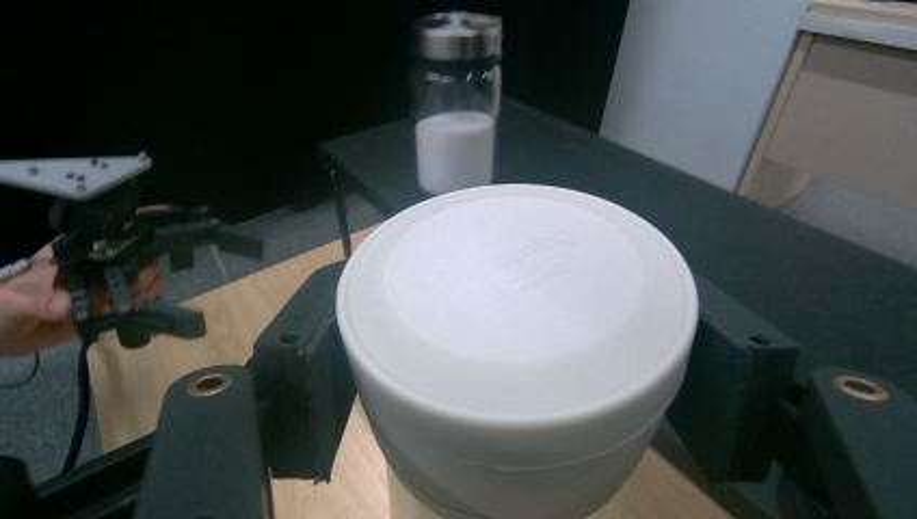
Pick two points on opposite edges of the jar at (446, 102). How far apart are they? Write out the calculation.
Actual size ≈ 4.4 cm
Edges: (414, 102), (498, 102)
Size in pixels = 498 - 414 = 84 px
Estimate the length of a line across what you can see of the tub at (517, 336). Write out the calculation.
Actual size ≈ 5.2 cm
Edges: (347, 351), (690, 351)
Size in pixels = 690 - 347 = 343 px
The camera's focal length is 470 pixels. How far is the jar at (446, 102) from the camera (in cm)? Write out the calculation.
Depth = focal length × actual size / size in pixels = 470 × 4.4 / 84 = 24.6 cm
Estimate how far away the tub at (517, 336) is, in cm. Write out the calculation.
Depth = focal length × actual size / size in pixels = 470 × 5.2 / 343 = 7.1 cm
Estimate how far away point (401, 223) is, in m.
0.10
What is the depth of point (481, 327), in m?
0.07
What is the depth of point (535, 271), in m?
0.08
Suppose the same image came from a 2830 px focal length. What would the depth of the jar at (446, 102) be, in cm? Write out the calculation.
Depth = focal length × actual size / size in pixels = 2830 × 4.4 / 84 = 148.2 cm
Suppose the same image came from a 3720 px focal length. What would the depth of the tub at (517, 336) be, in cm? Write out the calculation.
Depth = focal length × actual size / size in pixels = 3720 × 5.2 / 343 = 56.4 cm
